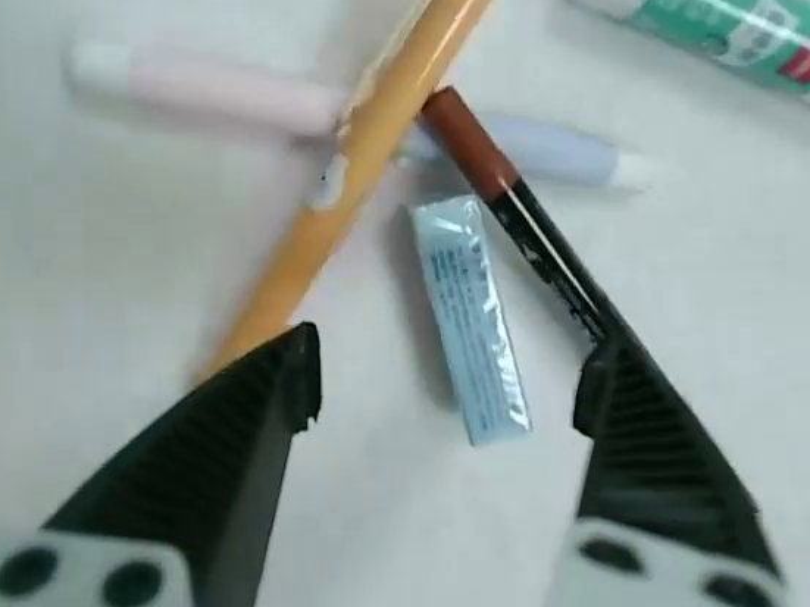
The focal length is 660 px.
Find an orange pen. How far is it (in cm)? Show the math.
Position in the image: (390, 100)
Edge pixels: (341, 125), (391, 156)
Apparent size = √((391 − 341)² + (156 − 125)²) = 59 px
Physical size ≈ 1.5 cm
Depth = focal length × physical size ÷ apparent size = 660 × 1.5 ÷ 59 = 16.8 cm
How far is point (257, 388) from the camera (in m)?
0.12
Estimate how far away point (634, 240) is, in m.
0.19
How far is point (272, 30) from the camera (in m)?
0.17
